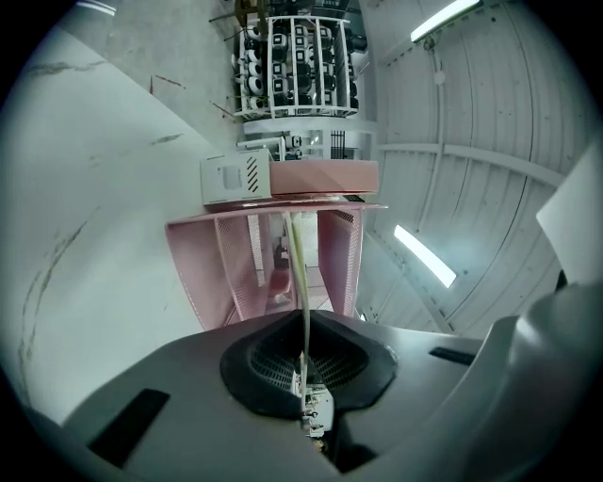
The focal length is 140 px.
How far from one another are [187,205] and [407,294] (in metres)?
3.144

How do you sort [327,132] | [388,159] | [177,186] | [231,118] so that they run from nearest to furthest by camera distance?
[177,186] → [231,118] → [388,159] → [327,132]

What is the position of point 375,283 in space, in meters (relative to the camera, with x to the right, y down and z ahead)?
(1.899, 1.129, 3.374)

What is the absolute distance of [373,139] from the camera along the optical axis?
2454 millimetres

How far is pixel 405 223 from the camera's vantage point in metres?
2.253

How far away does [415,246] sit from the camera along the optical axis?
1.618 m

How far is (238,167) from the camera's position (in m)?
0.209

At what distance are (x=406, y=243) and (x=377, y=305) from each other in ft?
7.408

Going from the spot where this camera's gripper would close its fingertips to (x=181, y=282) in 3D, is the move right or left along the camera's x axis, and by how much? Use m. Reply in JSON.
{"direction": "left", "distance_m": 0.178}

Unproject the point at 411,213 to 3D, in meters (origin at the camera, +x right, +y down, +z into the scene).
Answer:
(1.887, -0.475, 2.093)

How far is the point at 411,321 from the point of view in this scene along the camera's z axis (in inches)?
80.10

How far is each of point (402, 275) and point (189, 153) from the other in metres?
2.867

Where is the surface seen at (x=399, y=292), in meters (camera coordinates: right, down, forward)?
(1.962, 1.055, 2.472)

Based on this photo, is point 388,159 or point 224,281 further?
point 388,159

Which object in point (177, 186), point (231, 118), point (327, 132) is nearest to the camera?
point (177, 186)

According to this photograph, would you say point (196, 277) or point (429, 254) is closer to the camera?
point (196, 277)

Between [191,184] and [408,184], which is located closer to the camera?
[191,184]

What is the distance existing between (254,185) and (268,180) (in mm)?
24

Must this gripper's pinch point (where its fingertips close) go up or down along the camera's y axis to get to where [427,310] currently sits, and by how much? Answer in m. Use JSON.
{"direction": "down", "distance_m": 0.954}

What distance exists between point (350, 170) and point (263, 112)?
273.2 centimetres

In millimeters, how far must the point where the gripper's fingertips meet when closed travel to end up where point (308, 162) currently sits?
218

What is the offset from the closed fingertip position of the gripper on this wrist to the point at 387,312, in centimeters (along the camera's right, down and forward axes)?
(197.5, 161.5, 270.3)

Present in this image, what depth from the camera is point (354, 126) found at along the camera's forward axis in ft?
7.561

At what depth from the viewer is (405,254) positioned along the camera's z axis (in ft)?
7.547

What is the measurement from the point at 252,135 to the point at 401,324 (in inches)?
194.15

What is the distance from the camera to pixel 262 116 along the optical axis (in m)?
2.076

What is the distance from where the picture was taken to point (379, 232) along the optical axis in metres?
3.180
